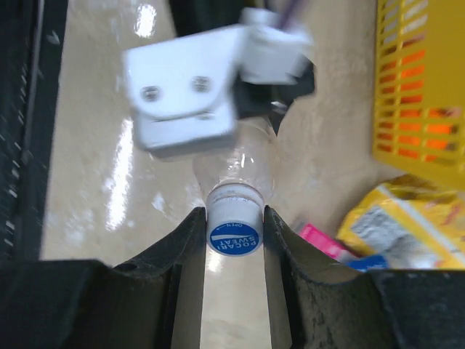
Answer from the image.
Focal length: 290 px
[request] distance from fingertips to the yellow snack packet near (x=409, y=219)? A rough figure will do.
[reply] 34 centimeters, roughly.
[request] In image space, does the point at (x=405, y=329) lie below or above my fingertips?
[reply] In the shot, the point at (x=405, y=329) is below the fingertips.
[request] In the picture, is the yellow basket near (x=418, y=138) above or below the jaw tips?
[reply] The yellow basket near (x=418, y=138) appears above the jaw tips in the picture.
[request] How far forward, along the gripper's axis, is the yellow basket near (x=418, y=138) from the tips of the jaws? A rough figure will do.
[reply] Approx. 14 centimeters.
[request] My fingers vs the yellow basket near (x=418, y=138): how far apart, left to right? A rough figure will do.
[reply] Estimate: 19 centimeters right.
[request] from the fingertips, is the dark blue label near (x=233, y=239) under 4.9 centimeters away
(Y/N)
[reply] Y.
